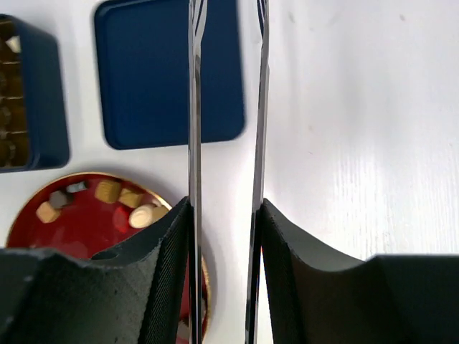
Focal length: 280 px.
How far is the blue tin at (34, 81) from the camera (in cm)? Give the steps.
Real span ≈ 17.2 cm
Edge pixels: (34, 27), (34, 169)
Apparent span = 169 - 27 = 142 px
Distance = focal length × real span / apparent span = 280 × 17.2 / 142 = 33.9 cm
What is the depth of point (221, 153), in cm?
34.1
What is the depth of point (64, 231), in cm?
39.0
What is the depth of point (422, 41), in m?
0.290
